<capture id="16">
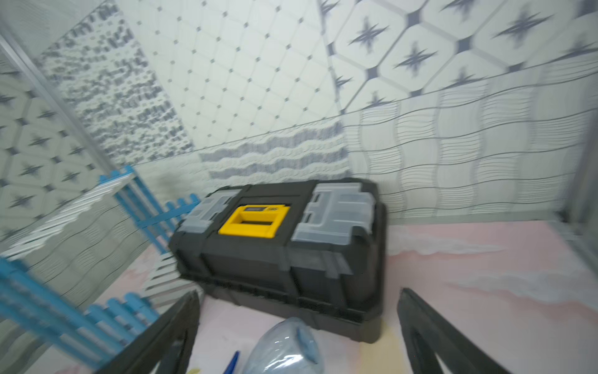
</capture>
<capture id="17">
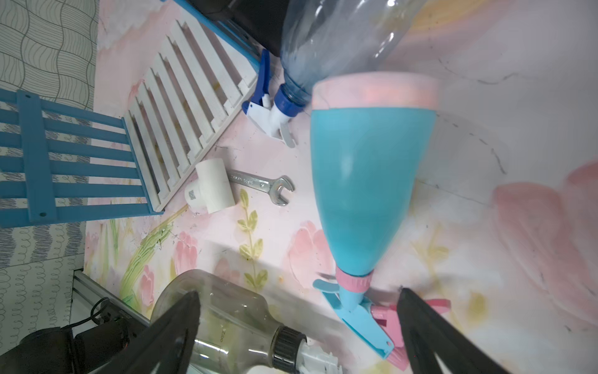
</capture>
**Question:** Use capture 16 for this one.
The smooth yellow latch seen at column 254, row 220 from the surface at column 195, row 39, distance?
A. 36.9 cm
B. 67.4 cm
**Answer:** A

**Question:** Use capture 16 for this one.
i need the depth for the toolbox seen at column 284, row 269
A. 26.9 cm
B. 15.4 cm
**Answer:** A

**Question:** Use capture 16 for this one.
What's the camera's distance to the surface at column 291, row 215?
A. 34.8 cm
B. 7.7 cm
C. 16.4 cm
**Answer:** A

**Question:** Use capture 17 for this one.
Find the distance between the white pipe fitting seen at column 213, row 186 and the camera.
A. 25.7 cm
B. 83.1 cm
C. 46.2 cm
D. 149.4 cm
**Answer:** A

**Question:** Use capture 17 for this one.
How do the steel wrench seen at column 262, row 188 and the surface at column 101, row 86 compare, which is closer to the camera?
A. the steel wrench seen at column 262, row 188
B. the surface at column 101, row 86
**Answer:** A

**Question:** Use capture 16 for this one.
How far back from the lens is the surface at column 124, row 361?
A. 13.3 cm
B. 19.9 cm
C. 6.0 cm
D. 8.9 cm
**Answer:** C

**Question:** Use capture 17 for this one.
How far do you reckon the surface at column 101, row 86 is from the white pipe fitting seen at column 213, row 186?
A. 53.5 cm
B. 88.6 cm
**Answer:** A

